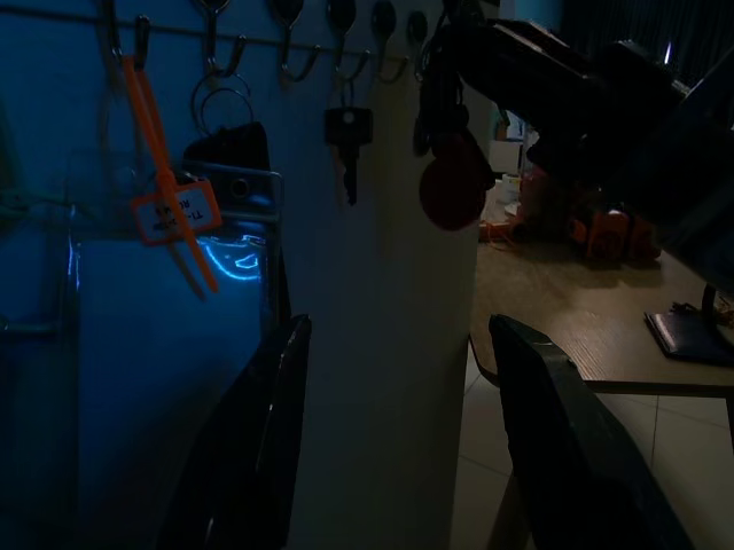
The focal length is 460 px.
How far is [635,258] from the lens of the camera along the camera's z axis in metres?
0.794

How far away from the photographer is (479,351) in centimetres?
47.8

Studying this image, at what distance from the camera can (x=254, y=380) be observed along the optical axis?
0.081 meters

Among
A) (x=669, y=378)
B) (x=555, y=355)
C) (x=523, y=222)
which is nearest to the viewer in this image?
(x=555, y=355)

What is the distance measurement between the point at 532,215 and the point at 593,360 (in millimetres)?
431

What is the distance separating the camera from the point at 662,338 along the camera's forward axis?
512 millimetres

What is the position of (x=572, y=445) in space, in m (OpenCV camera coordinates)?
(0.031, 0.026, 0.068)

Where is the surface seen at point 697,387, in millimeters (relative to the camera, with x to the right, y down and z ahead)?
(329, 111, 442)

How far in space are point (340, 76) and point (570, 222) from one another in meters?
0.712

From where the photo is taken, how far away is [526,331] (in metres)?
0.100

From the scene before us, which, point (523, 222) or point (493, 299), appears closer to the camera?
point (493, 299)

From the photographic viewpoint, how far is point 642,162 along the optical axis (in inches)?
6.87

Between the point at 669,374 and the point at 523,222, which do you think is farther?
the point at 523,222

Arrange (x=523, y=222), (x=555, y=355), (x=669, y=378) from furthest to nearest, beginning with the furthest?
1. (x=523, y=222)
2. (x=669, y=378)
3. (x=555, y=355)

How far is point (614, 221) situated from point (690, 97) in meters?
0.680

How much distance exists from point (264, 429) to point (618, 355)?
1.674 feet

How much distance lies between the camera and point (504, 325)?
105mm

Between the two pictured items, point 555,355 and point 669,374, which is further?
point 669,374

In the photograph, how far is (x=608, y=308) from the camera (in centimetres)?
59.6

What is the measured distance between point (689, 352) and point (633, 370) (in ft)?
0.262

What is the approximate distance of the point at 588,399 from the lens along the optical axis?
0.076 meters

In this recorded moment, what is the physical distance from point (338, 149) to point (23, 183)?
0.156 metres

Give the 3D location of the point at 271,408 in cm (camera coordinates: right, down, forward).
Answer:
(-1.6, 2.2, 7.5)
